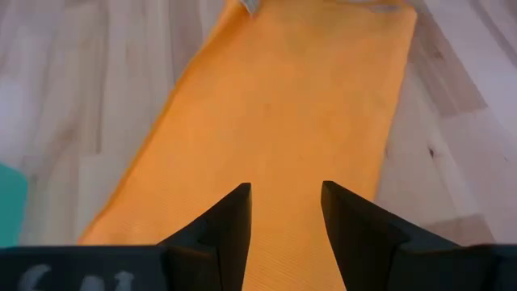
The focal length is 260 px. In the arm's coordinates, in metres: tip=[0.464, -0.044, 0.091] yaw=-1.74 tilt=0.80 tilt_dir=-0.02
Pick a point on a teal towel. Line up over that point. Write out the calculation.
Teal towel: at (13, 181)
Going straight down, the gripper lands at: (294, 227)
Gap right in the image ≈ -0.242 m
Gap up in the image ≈ 0.040 m
Image right, in the arm's axes = (cos(yaw), sin(yaw)) = (cos(-1.74), sin(-1.74)) = (-0.168, -0.986)
Image up, in the arm's axes = (-sin(yaw), cos(yaw)) = (0.986, -0.168)
Move = gap right × image right + gap up × image up = -0.242 × (-0.168, -0.986) + 0.040 × (0.986, -0.168) = (0.080, 0.232) m
New position = tip + move = (0.464, -0.044) + (0.080, 0.232) = (0.544, 0.188) m
Distance to move = √(0.080² + 0.232²) = 0.245 m
Lined up before the move (within 0.02 m)? 0.245 ≥ 0.02, so no
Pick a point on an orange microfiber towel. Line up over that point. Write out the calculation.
Orange microfiber towel: at (275, 120)
Going straight down, the gripper lands at: (294, 227)
Gap right in the image ≈ -0.011 m
Gap up in the image ≈ 0.088 m
Image right, in the arm's axes = (cos(yaw), sin(yaw)) = (cos(-1.74), sin(-1.74)) = (-0.168, -0.986)
Image up, in the arm's axes = (-sin(yaw), cos(yaw)) = (0.986, -0.168)
Move = gap right × image right + gap up × image up = -0.011 × (-0.168, -0.986) + 0.088 × (0.986, -0.168) = (0.089, -0.004) m
New position = tip + move = (0.464, -0.044) + (0.089, -0.004) = (0.553, -0.048) m
Distance to move = √(0.089² + (-0.004)²) = 0.089 m
Lined up before the move (within 0.02 m)? 0.089 ≥ 0.02, so no
